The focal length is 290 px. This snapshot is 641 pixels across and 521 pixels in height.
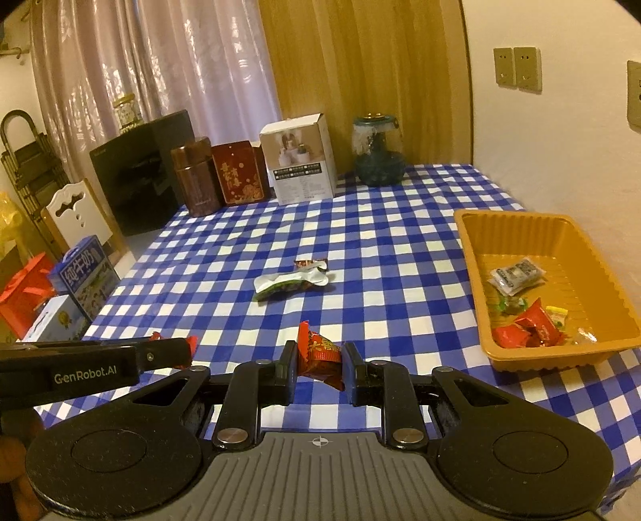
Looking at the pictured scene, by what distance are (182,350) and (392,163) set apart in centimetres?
62.6

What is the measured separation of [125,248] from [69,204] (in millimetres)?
460

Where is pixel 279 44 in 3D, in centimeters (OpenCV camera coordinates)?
(-9.9, -57.0, 56.6)

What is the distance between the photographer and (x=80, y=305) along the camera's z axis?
75.4cm

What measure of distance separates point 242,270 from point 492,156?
2.103 feet

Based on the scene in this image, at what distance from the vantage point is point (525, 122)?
0.429m

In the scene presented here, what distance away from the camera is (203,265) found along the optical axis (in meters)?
0.543

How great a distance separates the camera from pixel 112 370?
10.3cm

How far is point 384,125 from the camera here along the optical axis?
23.44 inches

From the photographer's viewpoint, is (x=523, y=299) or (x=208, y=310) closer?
(x=523, y=299)

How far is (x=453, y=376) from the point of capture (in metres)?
0.082

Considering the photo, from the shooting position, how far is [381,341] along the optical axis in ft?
1.104

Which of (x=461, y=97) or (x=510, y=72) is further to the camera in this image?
(x=461, y=97)

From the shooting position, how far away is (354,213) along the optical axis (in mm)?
601

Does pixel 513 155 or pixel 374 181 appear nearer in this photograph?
pixel 513 155

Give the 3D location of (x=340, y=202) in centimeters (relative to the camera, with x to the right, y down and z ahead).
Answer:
(4.6, -16.7, 65.3)

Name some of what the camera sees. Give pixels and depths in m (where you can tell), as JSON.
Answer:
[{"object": "small dark candy", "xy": [307, 263], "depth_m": 0.459}, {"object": "brown canister", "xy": [196, 180], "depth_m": 0.682}, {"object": "red tin", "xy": [236, 176], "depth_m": 0.692}, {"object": "dark glass jar", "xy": [377, 150]}, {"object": "white box", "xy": [299, 158], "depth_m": 0.623}, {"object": "orange tray", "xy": [473, 257], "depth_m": 0.323}]

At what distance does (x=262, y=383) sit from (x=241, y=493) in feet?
0.158
